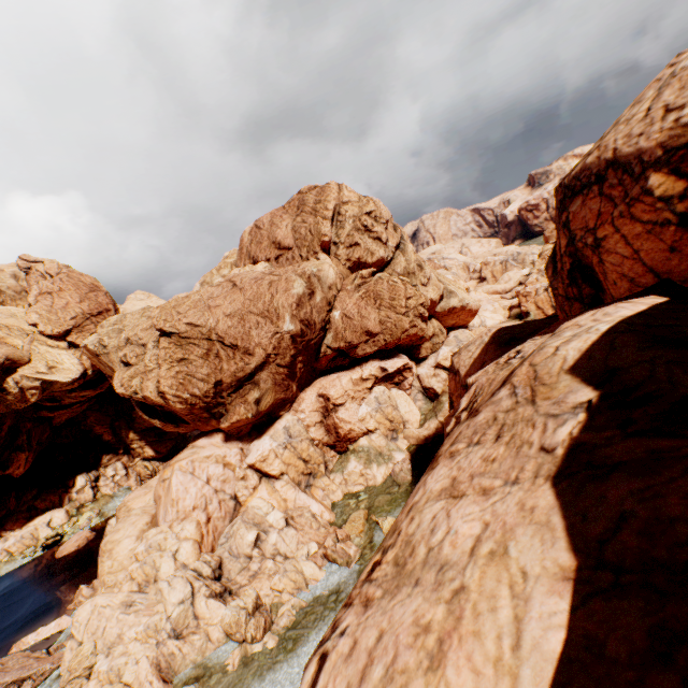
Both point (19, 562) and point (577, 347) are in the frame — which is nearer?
point (577, 347)

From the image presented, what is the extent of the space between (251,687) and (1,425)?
47.2 m

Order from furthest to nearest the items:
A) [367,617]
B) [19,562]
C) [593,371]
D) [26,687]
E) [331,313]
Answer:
1. [19,562]
2. [331,313]
3. [26,687]
4. [593,371]
5. [367,617]

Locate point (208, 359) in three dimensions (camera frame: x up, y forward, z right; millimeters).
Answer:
(-1504, 33188, -13119)

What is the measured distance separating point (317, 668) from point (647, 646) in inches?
207

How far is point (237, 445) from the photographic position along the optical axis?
35.9 m

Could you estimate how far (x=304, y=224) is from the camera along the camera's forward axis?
4372 cm

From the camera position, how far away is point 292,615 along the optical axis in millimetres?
23359

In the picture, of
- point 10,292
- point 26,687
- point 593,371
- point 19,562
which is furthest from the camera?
point 10,292

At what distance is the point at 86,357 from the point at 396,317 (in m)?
44.7

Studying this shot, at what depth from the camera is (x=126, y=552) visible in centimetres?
2644

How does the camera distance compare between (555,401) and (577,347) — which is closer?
(555,401)

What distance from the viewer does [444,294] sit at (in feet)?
153

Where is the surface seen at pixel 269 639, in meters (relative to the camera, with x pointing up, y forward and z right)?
(-18.72, 21.83, -4.74)

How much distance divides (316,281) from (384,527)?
84.0 ft

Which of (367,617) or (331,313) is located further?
(331,313)

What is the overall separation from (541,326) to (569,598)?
2029cm

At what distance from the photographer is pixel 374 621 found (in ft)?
20.0

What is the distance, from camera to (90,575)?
123 feet

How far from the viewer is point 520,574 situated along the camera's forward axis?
16.3 feet

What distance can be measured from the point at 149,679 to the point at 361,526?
16858mm

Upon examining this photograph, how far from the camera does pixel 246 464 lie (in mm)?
35250

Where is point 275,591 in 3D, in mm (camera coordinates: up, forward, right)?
(-18514, 25703, -5100)
